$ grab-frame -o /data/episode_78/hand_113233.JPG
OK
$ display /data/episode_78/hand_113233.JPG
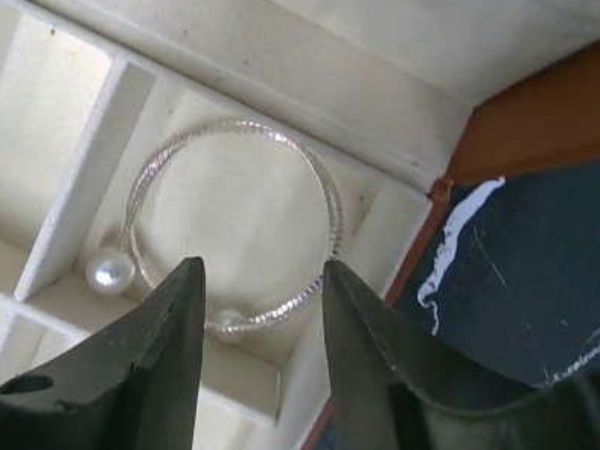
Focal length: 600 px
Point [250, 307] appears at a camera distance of two hundred three millimetres.
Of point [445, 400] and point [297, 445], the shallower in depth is point [445, 400].
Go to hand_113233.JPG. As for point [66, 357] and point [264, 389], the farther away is point [264, 389].
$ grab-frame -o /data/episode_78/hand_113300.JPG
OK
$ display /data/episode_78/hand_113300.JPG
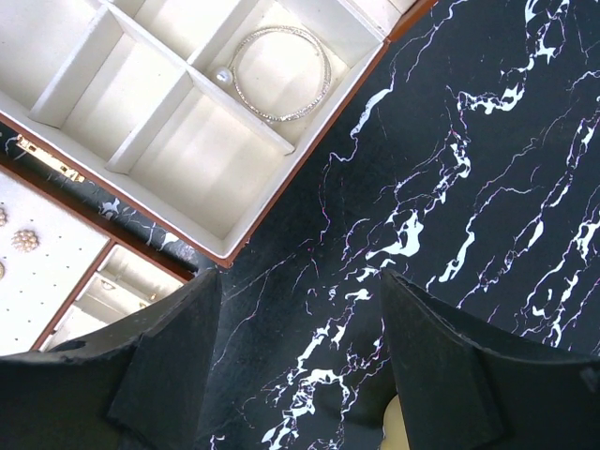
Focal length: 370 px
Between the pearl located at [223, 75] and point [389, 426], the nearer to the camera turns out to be the pearl located at [223, 75].
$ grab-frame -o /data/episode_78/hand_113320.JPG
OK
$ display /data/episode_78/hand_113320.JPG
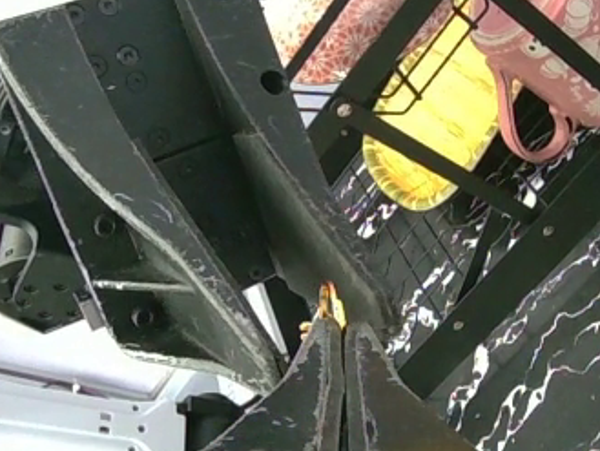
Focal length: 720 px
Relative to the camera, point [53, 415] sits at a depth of five hundred fifty-two millimetres.
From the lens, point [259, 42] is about two hundred ten millimetres away.
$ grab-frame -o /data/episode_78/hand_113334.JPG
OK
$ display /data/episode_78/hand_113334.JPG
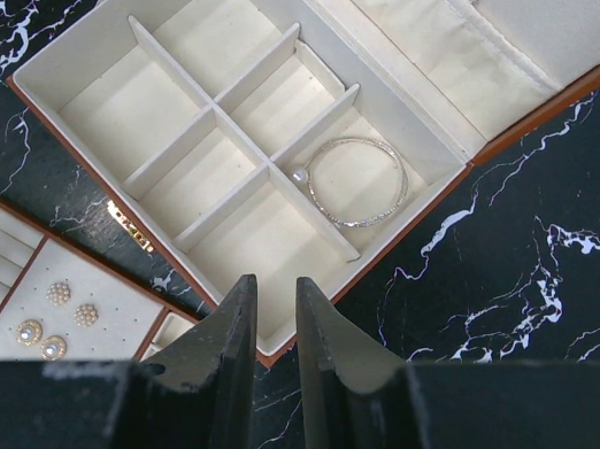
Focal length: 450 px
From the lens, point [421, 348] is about three hundred twenty millimetres away.
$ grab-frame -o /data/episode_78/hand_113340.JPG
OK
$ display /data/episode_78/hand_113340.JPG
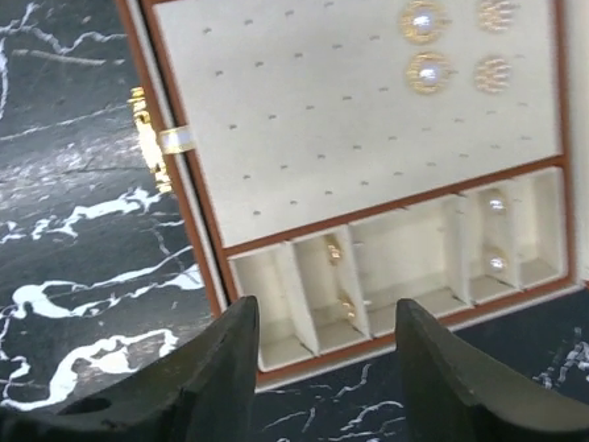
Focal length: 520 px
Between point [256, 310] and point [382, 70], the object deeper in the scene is point [382, 70].
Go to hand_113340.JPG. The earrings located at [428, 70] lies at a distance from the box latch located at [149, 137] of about one hundred eight millimetres.
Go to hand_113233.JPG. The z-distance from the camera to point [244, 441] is two hundred thirteen millimetres.
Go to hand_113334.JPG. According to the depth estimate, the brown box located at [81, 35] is two hundred seventy millimetres from the camera.
